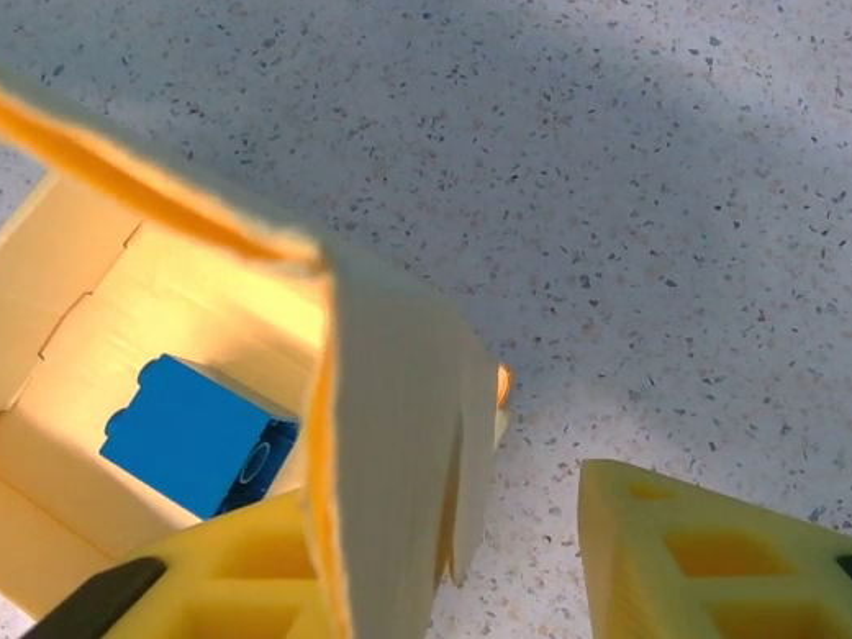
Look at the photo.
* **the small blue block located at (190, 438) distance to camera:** 17.5 centimetres
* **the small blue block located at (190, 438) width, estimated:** 3.2 centimetres
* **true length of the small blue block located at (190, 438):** 4.7 centimetres
